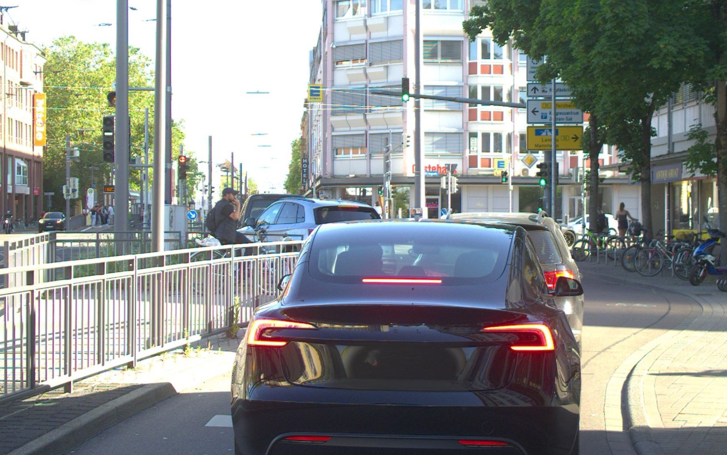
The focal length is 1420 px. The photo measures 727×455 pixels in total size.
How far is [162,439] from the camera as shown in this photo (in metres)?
9.25

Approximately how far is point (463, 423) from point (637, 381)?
20.2 feet

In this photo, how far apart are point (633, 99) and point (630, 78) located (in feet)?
14.3

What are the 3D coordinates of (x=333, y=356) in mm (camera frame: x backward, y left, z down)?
(-6968, 148, 630)

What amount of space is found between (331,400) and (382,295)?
0.57 m

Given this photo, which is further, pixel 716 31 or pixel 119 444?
pixel 716 31

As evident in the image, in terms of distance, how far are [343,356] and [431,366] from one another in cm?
43

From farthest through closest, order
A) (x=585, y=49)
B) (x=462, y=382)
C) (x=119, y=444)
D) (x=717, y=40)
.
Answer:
(x=585, y=49)
(x=717, y=40)
(x=119, y=444)
(x=462, y=382)

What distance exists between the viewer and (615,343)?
15900mm

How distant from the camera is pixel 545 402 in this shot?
6912 millimetres

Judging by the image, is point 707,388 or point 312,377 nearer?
point 312,377

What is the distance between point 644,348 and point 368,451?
9.06 metres

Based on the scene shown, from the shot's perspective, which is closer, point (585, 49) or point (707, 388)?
point (707, 388)

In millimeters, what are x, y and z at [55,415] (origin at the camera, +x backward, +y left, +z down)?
(-9378, 2035, 1236)

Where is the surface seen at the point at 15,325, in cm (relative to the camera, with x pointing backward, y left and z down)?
(-920, 226, 63)

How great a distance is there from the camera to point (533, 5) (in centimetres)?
3683

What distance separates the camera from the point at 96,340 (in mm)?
10585

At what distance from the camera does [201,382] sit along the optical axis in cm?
1164

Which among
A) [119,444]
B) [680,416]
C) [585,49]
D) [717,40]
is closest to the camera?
[119,444]

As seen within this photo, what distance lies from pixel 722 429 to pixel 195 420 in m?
3.69

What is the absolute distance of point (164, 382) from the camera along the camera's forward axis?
1120 cm

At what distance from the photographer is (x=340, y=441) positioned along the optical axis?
22.4 feet

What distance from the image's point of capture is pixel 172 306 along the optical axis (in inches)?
488
